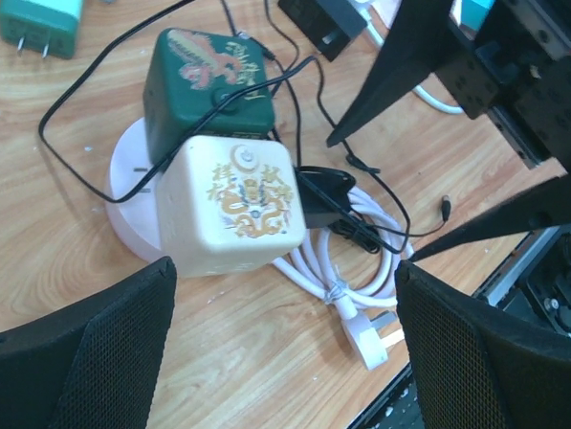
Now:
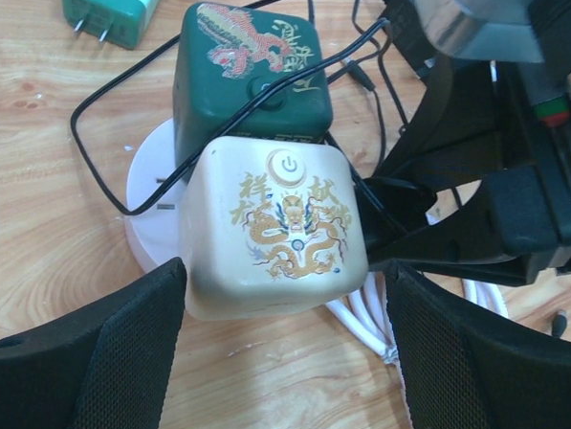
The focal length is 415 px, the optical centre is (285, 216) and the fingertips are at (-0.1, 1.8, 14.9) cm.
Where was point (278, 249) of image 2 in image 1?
[242, 217]
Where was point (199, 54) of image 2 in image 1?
[172, 71]
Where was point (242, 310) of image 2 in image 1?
[217, 262]
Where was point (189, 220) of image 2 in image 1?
[169, 199]
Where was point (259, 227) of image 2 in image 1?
[228, 202]
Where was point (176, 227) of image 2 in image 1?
[154, 206]
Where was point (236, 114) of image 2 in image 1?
[203, 117]
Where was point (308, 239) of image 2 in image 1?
[263, 210]
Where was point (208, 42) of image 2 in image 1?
[177, 61]
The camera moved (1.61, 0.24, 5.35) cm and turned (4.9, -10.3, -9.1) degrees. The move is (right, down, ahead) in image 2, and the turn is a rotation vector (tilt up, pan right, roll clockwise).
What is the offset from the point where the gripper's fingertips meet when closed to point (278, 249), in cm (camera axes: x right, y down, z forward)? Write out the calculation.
Same point in image 1: (242, 217)
Lens distortion: small
Without the rotation = (242, 217) rotated by (-4.9, 10.3, 9.1) degrees = (314, 252)
Shift in x = 314 - 278 = 36 px
Pixels from centre = 314 - 285 = 29 px
Depth = (focal length · move right - pixels from centre · move ahead) / shift = (415 · 1.61 - 29 · 5.35) / 36 = (668.15 - 155.15) / 36 = 513 / 36 = 14.2 cm
Right of the camera = (x - centre x) · depth / focal length = (278 - 285) · 14.2 / 415 = -0.2 cm
Down from the camera = (y - centre y) · depth / focal length = (249 - 216) · 14.2 / 415 = 1.1 cm
From the fingertips = (right, down, depth) - fingertips = (-0.2, 1.1, 14.2) - (-0.1, 1.8, 14.9) = (-0.1, -0.7, -0.7) cm
Would the fingertips close on that exact spot? maybe
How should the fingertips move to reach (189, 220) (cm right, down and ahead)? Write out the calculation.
Same point in image 1: (169, 199)
Lens distortion: small
Without the rotation = (169, 199) rotated by (-4.9, 10.3, 9.1) degrees = (247, 223)
Shift in x = 247 - 189 = 58 px
Pixels from centre = 247 - 285 = -38 px
Depth = (focal length · move right - pixels from centre · move ahead) / shift = (415 · 1.61 - (-38) · 5.35) / 58 = (668.15 - (-203.3)) / 58 = 871.45 / 58 = 15.0 cm
Right of the camera = (x - centre x) · depth / focal length = (189 - 285) · 15.0 / 415 = -3.5 cm
Down from the camera = (y - centre y) · depth / focal length = (220 - 216) · 15.0 / 415 = 0.1 cm
From the fingertips = (right, down, depth) - fingertips = (-3.5, 0.1, 15.0) - (-0.1, 1.8, 14.9) = (-3.4, -1.7, 0.1) cm
Would the fingertips close on that exact spot? maybe
